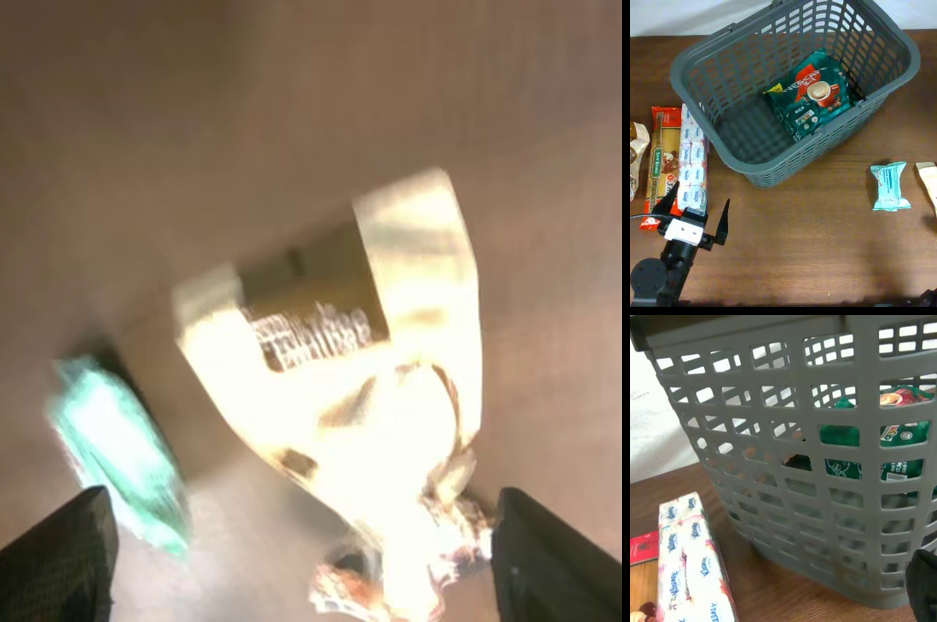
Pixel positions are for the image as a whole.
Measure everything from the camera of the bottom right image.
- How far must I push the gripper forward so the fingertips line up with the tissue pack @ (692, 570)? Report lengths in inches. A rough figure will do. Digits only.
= 4
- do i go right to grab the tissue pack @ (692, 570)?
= Nope.
